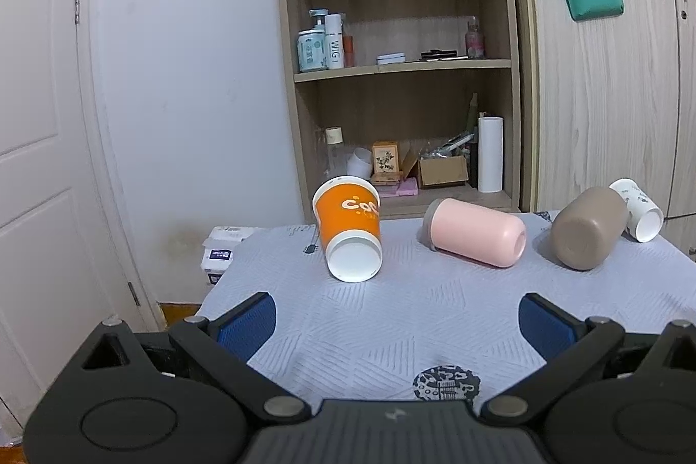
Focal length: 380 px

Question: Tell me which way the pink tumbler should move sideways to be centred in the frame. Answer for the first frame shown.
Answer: Left

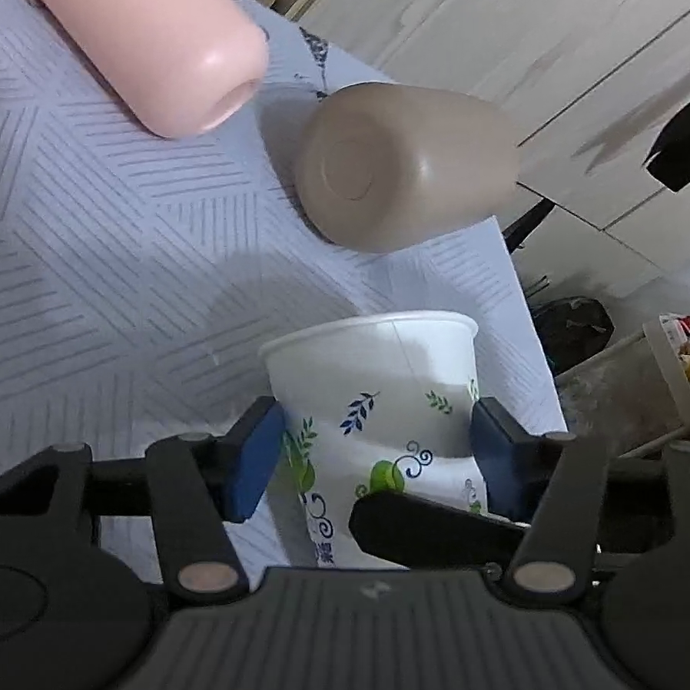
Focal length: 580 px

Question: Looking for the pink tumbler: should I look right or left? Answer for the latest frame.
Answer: Left

